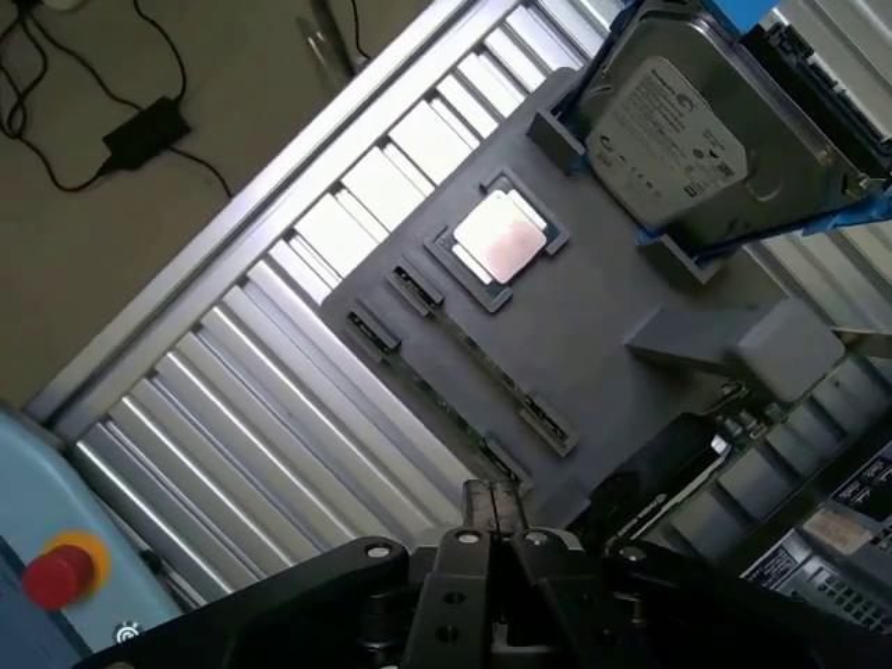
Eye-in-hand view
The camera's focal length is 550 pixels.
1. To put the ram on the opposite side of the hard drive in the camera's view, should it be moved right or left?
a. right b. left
a
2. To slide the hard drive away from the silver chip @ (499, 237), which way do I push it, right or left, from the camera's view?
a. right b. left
a
